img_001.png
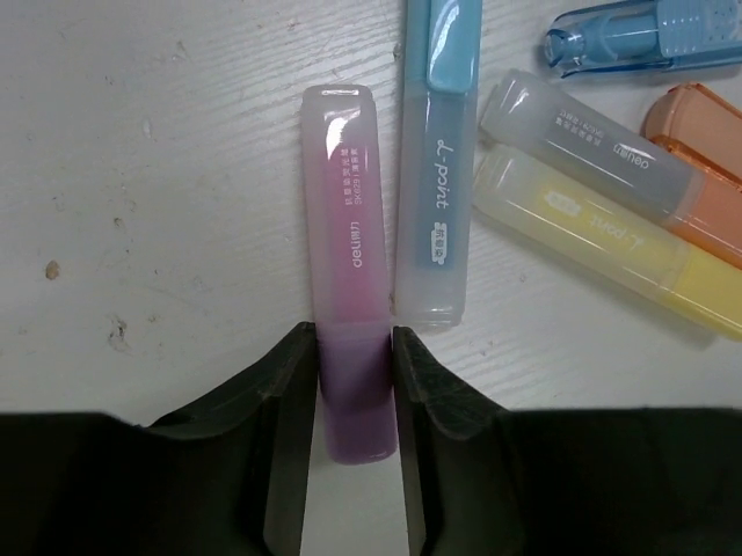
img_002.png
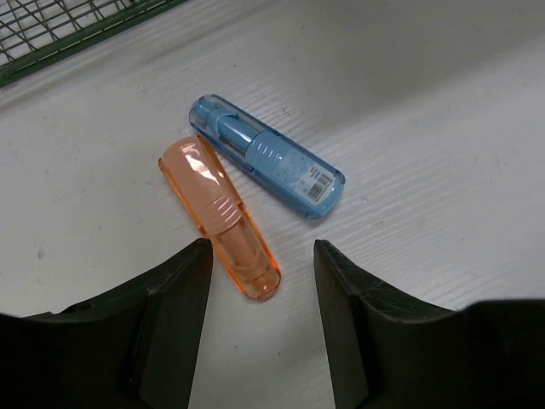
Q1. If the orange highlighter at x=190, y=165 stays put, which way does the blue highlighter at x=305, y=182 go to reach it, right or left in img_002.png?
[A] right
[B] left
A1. B

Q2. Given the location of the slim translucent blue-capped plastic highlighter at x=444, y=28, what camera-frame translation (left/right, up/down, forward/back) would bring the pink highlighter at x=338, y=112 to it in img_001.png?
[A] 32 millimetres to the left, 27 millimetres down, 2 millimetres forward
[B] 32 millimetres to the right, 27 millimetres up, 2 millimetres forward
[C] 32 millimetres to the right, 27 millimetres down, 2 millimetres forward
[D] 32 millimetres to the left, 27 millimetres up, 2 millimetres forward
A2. B

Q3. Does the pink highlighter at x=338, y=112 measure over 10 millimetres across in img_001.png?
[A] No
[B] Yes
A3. B

